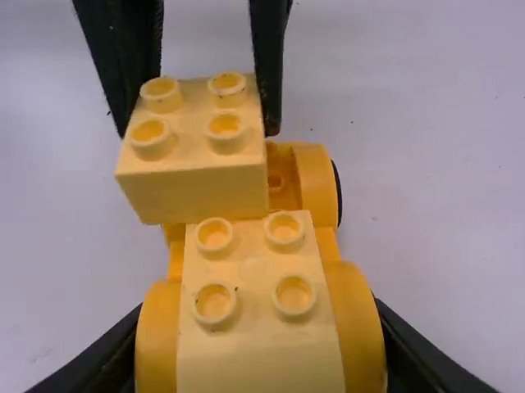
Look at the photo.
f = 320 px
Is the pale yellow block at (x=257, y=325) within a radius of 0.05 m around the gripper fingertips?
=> yes
